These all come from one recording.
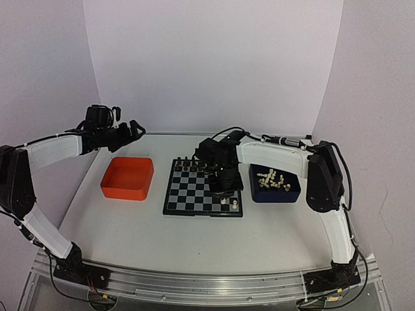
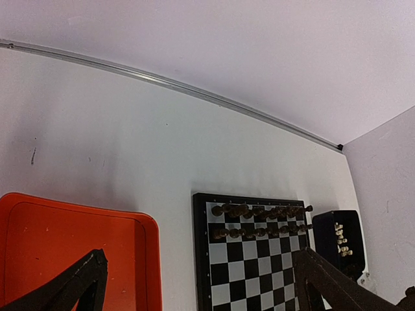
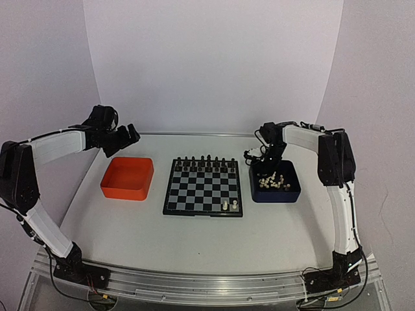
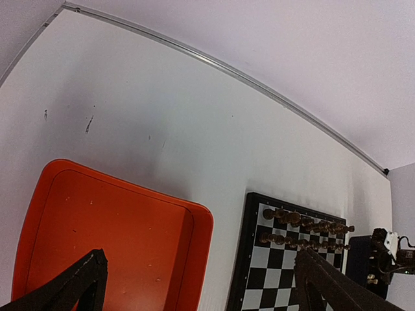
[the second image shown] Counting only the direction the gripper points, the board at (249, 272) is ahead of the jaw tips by 14 centimetres.
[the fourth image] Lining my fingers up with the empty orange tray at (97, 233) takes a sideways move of 12 centimetres to the left.
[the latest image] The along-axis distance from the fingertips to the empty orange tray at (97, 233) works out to 10 centimetres.
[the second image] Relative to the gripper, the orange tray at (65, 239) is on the left.
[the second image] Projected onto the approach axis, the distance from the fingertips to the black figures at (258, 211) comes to 20 centimetres.
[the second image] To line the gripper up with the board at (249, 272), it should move 8 centimetres to the right and 22 centimetres down.
